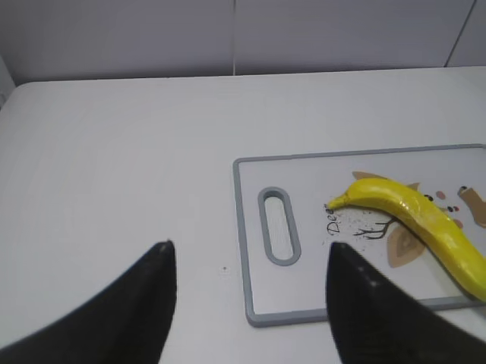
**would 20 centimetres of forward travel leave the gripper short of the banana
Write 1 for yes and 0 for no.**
1

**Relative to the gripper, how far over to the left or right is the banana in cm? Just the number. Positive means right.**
16.0

